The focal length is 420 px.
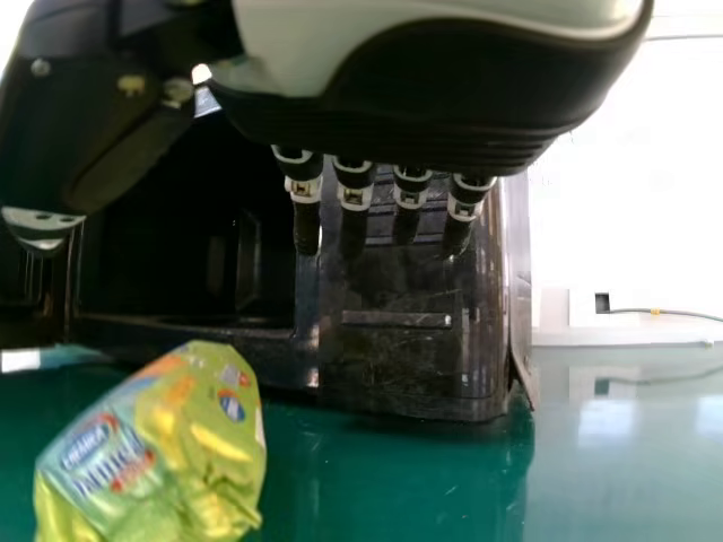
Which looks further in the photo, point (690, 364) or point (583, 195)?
point (583, 195)

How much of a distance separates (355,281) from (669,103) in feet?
1.96

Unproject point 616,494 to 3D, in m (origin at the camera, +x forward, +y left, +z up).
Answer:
(0.135, -0.085, -0.088)

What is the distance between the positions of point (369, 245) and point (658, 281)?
0.47m

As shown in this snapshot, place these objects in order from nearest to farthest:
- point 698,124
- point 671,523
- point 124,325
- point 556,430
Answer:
point 671,523 → point 556,430 → point 124,325 → point 698,124

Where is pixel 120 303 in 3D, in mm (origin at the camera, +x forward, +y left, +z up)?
(457, 336, -47)

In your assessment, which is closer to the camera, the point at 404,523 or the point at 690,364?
the point at 404,523

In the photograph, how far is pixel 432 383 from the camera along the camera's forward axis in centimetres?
22.4

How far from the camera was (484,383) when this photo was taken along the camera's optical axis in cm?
21.5

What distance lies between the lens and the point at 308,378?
259 millimetres

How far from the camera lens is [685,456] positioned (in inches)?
6.11

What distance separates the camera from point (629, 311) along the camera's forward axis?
0.54 m

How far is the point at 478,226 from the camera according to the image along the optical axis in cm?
22.5

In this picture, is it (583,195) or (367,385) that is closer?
(367,385)

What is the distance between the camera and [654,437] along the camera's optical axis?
0.609 feet

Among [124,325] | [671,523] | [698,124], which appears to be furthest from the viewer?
[698,124]

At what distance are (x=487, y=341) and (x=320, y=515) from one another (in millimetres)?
124

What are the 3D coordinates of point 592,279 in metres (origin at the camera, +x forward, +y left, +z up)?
(0.576, -0.290, -0.022)

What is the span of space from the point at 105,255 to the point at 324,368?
37.0cm

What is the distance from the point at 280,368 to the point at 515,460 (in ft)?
0.53

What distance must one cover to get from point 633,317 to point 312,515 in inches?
21.38

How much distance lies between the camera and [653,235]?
53.8 centimetres

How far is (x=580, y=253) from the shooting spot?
593 millimetres
